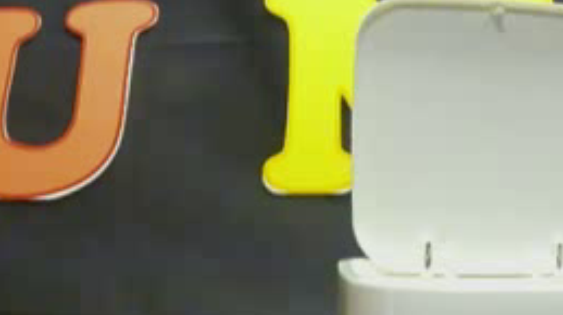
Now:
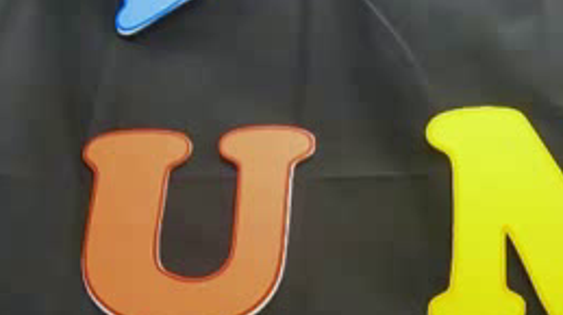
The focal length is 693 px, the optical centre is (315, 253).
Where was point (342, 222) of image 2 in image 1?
[181, 87]
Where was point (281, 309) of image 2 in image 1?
[120, 173]
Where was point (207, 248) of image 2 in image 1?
[51, 117]
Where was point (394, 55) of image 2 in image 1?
out of view
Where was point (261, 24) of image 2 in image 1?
out of view
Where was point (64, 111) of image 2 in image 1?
out of view
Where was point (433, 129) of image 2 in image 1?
out of view
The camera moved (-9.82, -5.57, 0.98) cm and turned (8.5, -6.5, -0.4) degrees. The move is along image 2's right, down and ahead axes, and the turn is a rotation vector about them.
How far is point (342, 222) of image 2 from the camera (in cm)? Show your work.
Match in image 1: (181, 87)
Lens distortion: too large to triangulate
Estimated depth ~ 79.2 cm
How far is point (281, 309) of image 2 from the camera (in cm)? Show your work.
Match in image 1: (120, 173)
Lens distortion: too large to triangulate
Estimated depth ~ 77.9 cm
